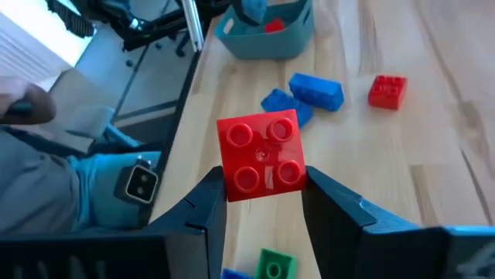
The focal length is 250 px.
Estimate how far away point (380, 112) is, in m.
0.282
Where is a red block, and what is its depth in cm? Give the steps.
Location: (261, 158)
Edge pixels: (255, 114), (268, 195)
Span in pixels = sqrt((268 - 255)**2 + (195 - 114)**2) = 82 px
Real span ~ 3.1 cm
Distance = focal length * real span / span in pixels = 250 * 3.1 / 82 = 9.5 cm
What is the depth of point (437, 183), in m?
0.224
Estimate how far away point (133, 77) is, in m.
2.479
